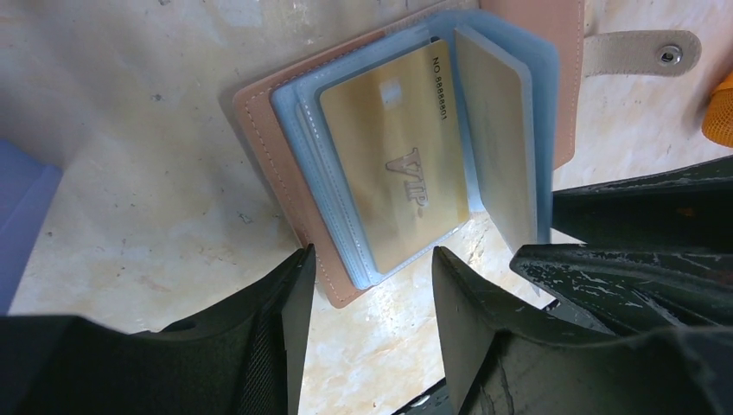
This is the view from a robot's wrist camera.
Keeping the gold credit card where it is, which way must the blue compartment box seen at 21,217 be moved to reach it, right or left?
right
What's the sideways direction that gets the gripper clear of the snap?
left
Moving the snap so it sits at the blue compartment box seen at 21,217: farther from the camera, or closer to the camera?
closer
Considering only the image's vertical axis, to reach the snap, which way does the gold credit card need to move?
up
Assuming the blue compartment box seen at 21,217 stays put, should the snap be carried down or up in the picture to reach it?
down
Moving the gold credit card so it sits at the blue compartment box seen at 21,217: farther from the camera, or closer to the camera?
closer
